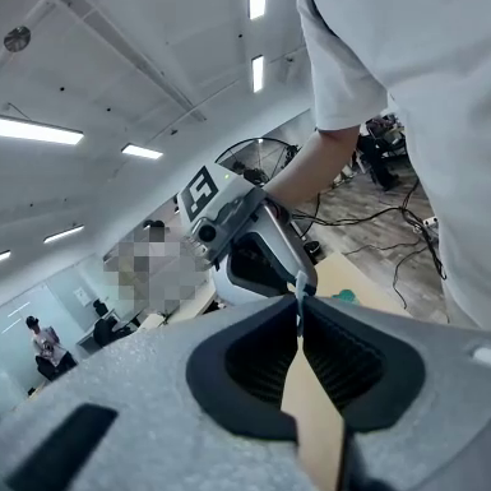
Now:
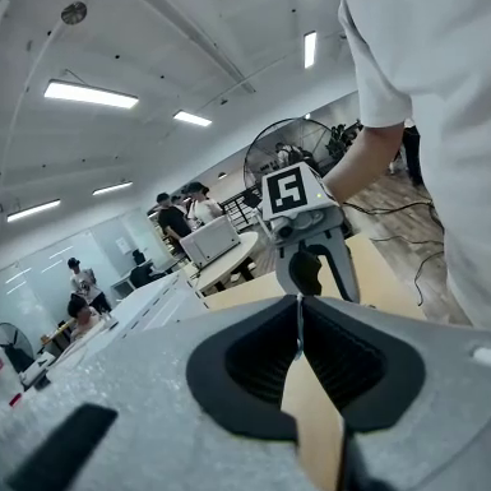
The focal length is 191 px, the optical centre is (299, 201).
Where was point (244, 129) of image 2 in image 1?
[196, 160]
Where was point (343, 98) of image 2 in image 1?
[294, 119]
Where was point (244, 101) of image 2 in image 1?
[194, 130]
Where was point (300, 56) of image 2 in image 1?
[248, 81]
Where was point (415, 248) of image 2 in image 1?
[386, 254]
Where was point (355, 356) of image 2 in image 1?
on the gripper
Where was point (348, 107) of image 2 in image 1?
[299, 128]
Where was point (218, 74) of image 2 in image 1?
[166, 104]
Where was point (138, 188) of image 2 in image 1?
[91, 231]
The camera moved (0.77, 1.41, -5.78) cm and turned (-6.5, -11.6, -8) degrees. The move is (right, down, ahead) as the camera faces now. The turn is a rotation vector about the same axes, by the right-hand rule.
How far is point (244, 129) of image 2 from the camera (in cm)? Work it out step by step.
In image 1: (196, 160)
Lens distortion: too large to triangulate
Depth ~ 500.7 cm
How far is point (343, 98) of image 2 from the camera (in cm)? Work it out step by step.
In image 1: (294, 119)
Lens distortion: too large to triangulate
Depth ~ 499.3 cm
